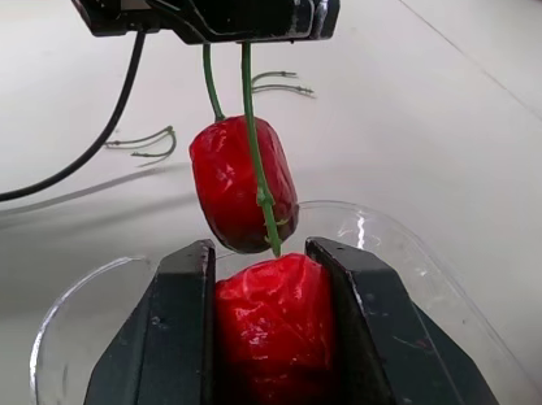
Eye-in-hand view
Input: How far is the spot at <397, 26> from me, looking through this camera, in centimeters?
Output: approximately 45.2cm
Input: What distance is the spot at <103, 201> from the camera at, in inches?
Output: approximately 12.3in
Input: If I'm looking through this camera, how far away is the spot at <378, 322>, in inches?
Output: approximately 2.6in
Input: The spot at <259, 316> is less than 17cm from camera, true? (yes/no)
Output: yes
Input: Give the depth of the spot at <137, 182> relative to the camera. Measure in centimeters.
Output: approximately 32.4cm
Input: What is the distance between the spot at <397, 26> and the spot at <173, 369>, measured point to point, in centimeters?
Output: approximately 44.4cm
